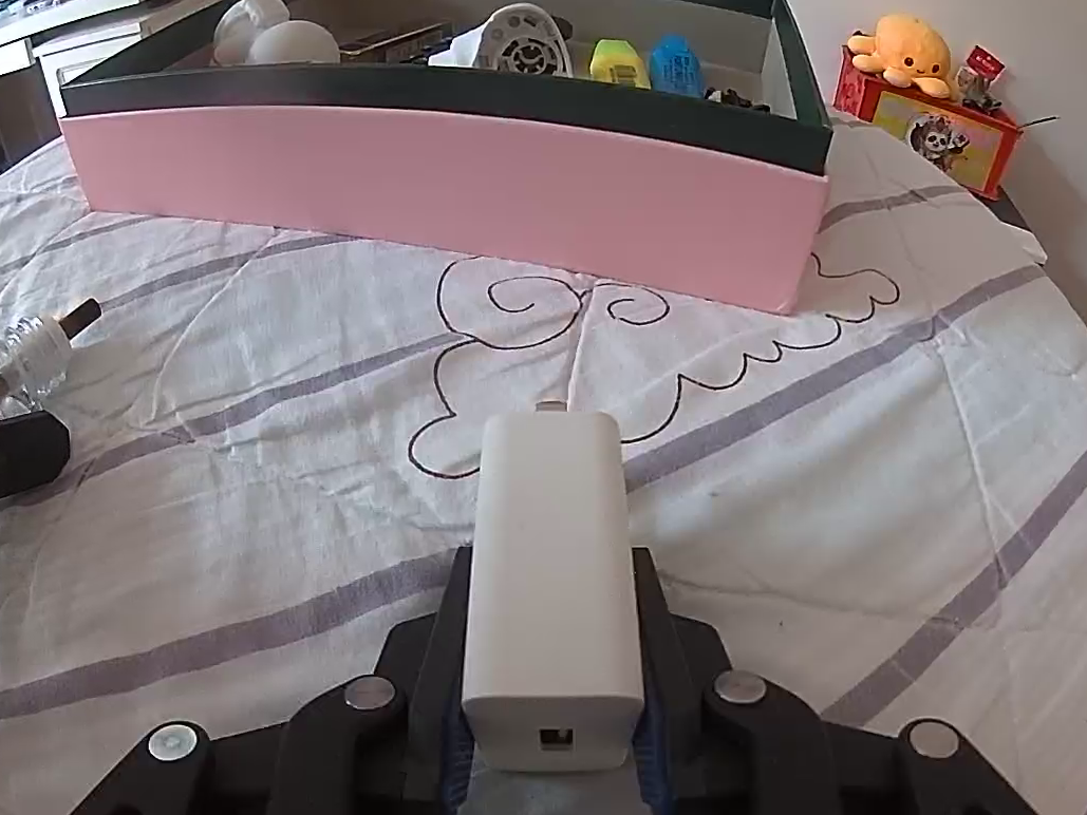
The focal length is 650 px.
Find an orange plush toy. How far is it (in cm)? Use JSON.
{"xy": [903, 50], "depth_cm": 85.1}
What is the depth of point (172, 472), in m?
0.134
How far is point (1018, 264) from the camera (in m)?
0.212
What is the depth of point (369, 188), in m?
0.188
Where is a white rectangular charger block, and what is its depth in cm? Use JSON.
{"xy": [550, 693], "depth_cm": 7.4}
